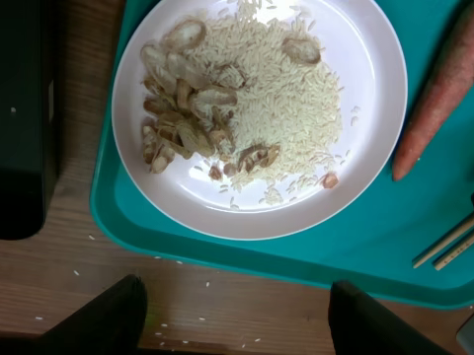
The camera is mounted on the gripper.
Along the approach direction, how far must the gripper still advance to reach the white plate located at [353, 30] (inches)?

5.5 inches more.

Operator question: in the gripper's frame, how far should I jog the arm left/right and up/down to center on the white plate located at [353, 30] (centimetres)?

It's 6.9 centimetres right and 6.8 centimetres up.

